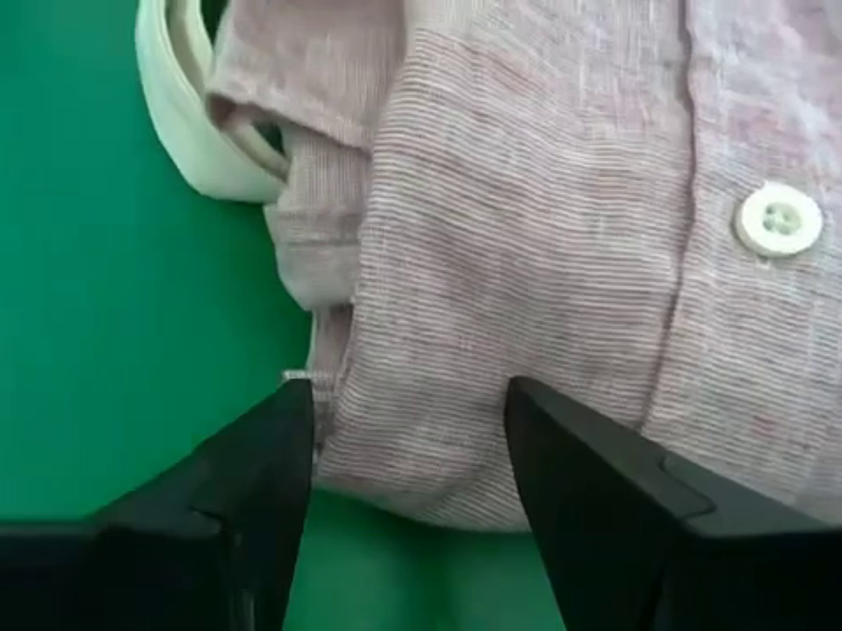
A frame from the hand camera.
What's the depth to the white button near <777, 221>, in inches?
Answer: 4.0
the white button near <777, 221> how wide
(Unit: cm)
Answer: 1.3
